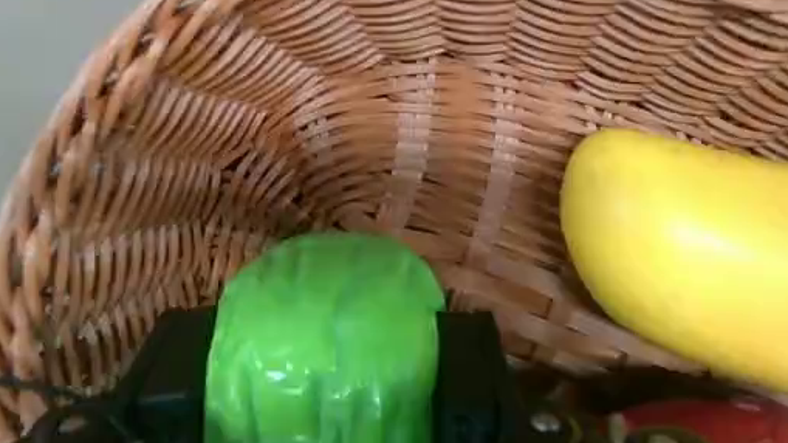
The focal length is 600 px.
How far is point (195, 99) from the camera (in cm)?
17.1
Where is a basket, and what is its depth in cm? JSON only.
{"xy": [389, 59], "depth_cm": 19.7}
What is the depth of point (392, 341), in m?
0.111
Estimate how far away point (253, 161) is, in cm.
20.3
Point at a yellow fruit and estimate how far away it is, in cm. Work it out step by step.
Position in the image: (716, 253)
Opposite edges: (699, 361), (741, 155)
Apparent span = √((741 - 699)² + (361 - 155)²) = 210 px
Actual span ≈ 5.8 cm
Distance = focal length × actual span / apparent span = 600 × 5.8 / 210 = 16.6 cm
